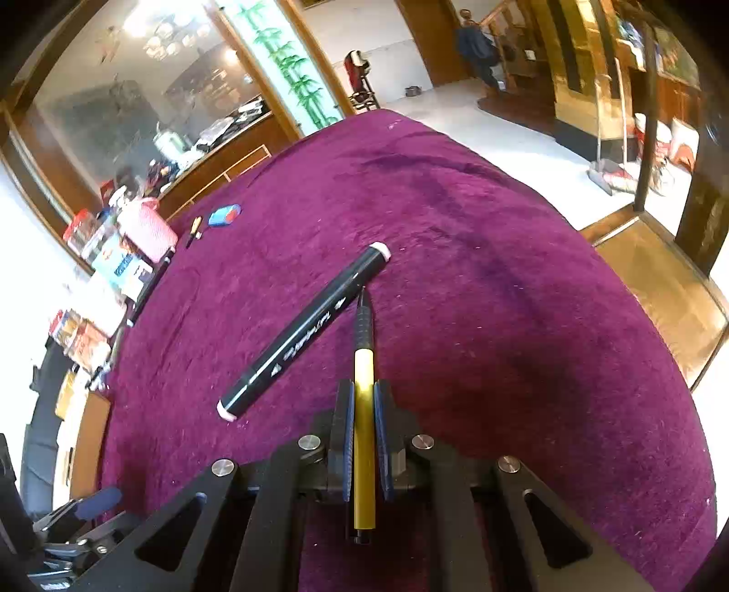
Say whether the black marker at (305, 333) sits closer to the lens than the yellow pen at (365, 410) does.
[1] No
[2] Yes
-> 1
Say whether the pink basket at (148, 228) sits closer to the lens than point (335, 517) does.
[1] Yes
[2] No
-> 2
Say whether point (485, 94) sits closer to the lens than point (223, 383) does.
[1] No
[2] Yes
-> 1
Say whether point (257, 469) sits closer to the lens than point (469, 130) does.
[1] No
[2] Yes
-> 2
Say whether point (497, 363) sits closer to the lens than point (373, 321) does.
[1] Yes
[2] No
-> 1
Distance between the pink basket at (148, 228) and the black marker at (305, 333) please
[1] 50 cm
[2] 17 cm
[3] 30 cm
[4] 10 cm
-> 1
